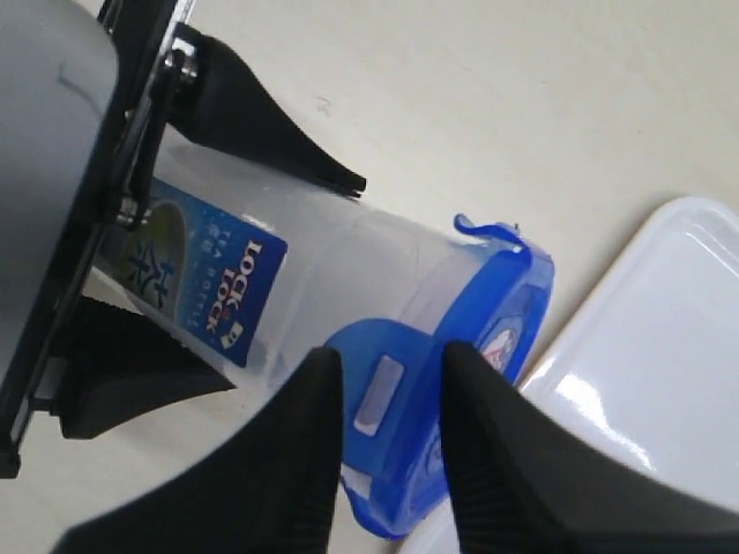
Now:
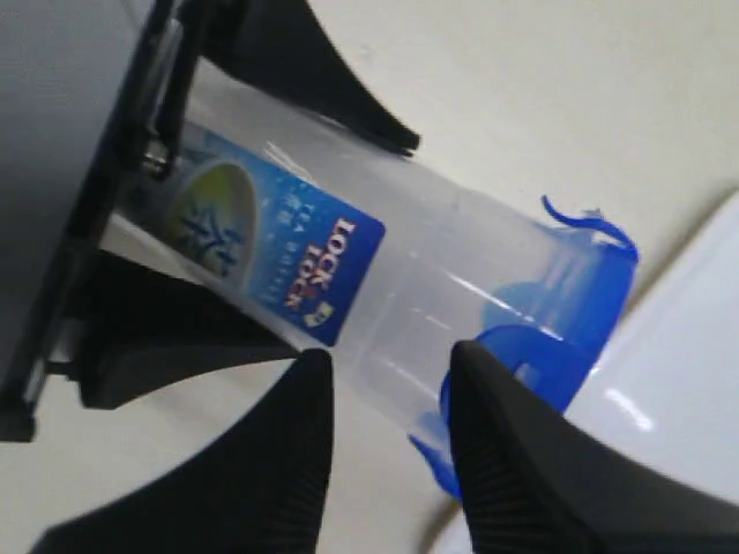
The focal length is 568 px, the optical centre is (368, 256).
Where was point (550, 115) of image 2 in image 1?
[487, 147]
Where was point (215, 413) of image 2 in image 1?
[190, 442]
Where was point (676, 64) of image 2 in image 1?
[596, 95]
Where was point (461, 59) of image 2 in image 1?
[403, 100]
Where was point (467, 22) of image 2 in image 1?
[406, 67]
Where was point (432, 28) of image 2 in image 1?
[375, 73]
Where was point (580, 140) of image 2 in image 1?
[516, 167]
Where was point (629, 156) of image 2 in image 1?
[561, 180]
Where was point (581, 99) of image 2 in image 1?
[514, 131]
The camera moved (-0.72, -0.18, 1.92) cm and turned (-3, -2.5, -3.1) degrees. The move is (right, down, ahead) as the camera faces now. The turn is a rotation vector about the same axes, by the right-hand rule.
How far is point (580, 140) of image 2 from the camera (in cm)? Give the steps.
Match in image 1: (516, 167)
Lens distortion: small
Corrected for the turn = (516, 167) rotated by (3, 2.5, 3.1) degrees = (550, 144)
Shift in x = 550 - 580 = -30 px
Pixels from centre = 550 - 368 = 182 px
Depth = (focal length * move right - pixels from centre * move ahead) / shift = (568 * (-0.72) - 182 * 1.92) / (-30) = (-408.96 - 349.44) / (-30) = -758.4 / (-30) = 25.3 cm
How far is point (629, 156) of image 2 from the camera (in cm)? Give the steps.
Match in image 1: (561, 180)
Lens distortion: small
Corrected for the turn = (561, 180) rotated by (3, 2.5, 3.1) degrees = (596, 160)
Shift in x = 596 - 629 = -33 px
Pixels from centre = 596 - 368 = 228 px
Depth = (focal length * move right - pixels from centre * move ahead) / shift = (568 * (-0.72) - 228 * 1.92) / (-33) = (-408.96 - 437.76) / (-33) = -846.72 / (-33) = 25.7 cm
